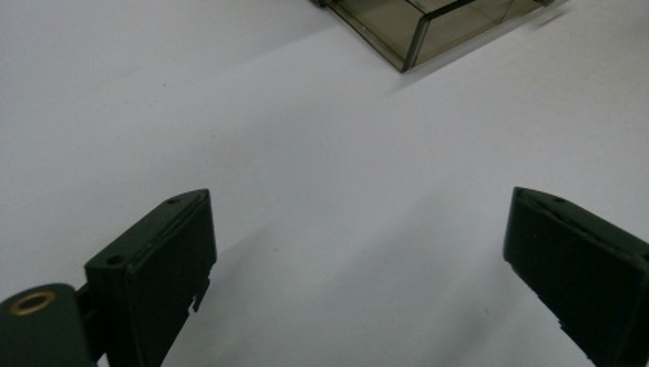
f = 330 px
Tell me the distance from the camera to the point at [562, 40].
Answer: About 19.2 cm.
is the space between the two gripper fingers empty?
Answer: yes, there's nothing between them but the bare surface.
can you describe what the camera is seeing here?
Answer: it's a view down onto a plain, pale surface with a few soft shadows and tiny specks. a see-through, brownish box or tray is partly cut off at the top edge, and the gripper's two jaws reach in from the lower left and lower right.
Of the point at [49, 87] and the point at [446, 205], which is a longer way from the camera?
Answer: The point at [49, 87].
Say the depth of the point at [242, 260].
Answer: About 11.3 cm.
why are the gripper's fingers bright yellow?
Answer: they aren't yellow, they're a very dark black or dark green.
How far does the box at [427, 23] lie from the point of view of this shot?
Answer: About 14.5 cm.
